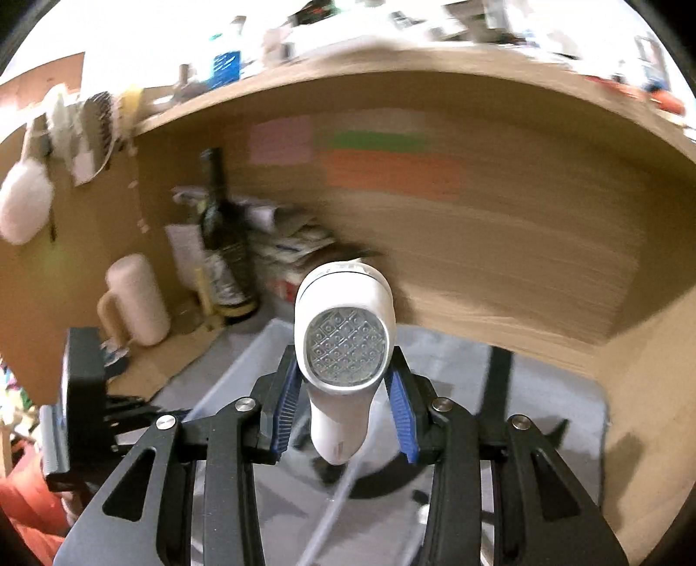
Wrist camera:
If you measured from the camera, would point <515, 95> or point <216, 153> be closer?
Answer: point <515, 95>
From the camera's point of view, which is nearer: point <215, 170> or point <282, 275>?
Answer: point <215, 170>
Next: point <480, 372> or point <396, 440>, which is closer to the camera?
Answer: point <396, 440>
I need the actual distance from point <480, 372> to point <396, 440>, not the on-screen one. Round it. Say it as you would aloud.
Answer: sixteen centimetres
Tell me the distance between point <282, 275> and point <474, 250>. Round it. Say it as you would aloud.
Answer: thirty centimetres
